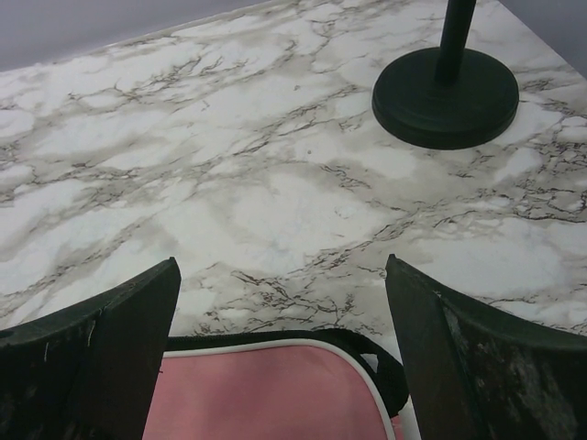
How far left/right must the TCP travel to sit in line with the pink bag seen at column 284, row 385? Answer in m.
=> Right by 0.001 m.
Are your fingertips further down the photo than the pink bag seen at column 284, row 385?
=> No.
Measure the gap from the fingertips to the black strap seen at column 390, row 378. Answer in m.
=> 0.082 m.
